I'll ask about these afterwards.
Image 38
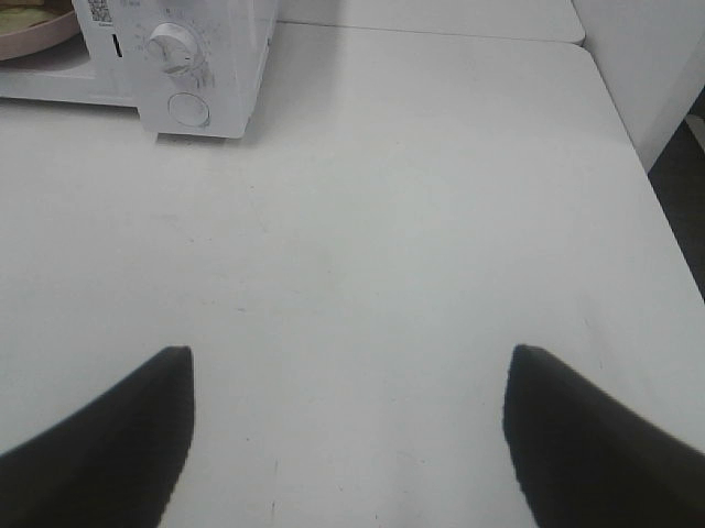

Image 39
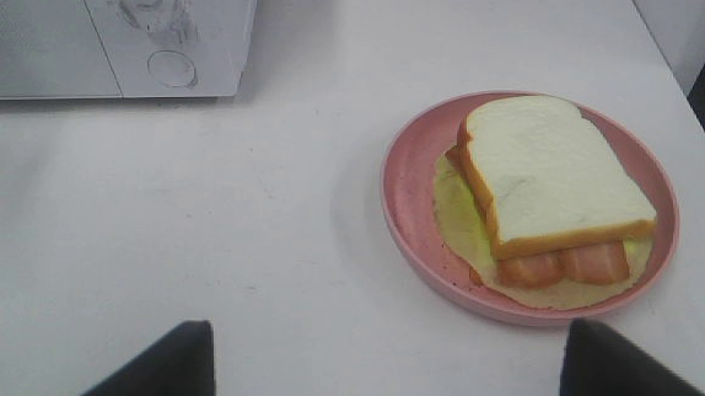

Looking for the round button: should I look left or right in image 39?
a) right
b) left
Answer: b)
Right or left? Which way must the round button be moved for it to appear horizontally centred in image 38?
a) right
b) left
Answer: a)
